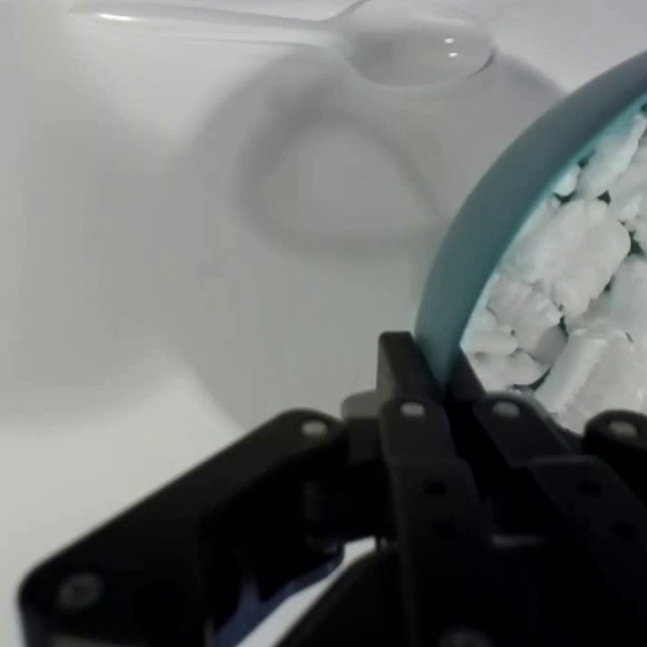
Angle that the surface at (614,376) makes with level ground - 6 deg
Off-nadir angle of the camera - 17 deg
